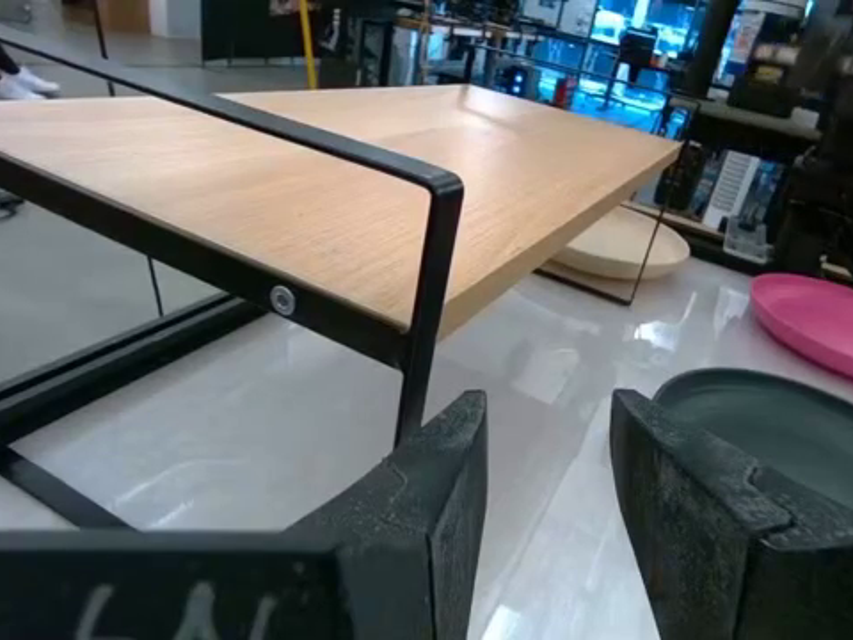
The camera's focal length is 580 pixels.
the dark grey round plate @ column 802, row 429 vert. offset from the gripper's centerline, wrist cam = 5 inches down
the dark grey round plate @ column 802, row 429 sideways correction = 7 inches to the right
